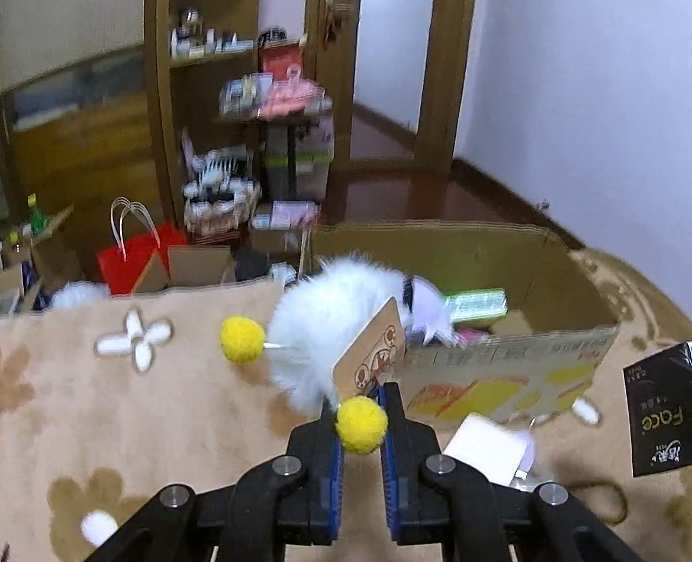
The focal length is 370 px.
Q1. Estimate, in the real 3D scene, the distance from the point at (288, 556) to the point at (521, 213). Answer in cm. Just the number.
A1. 179.6

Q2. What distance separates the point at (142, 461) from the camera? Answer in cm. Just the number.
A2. 23.7

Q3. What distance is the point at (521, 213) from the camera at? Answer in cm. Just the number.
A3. 164.8

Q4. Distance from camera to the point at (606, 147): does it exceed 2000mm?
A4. nope

